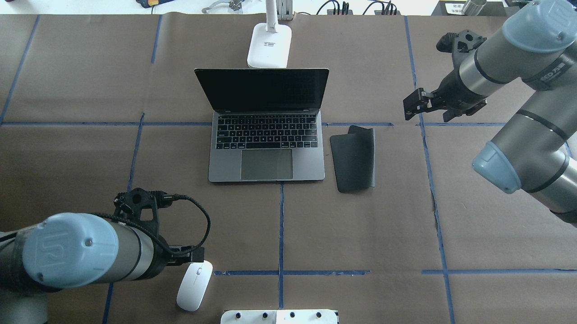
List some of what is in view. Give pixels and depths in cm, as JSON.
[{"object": "grey laptop", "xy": [266, 126], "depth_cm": 89.0}, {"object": "black mouse pad", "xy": [354, 151], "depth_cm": 86.2}, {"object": "white desk lamp", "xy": [269, 47], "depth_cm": 96.6}, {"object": "grabber stick tool", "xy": [235, 5], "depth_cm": 116.9}]
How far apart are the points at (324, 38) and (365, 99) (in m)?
0.25
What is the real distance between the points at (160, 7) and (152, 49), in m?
0.31
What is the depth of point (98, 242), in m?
0.33
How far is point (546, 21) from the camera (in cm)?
39.2
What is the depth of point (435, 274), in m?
0.76
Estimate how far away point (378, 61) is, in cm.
97.8
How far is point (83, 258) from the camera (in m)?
0.32
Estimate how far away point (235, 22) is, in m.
1.03
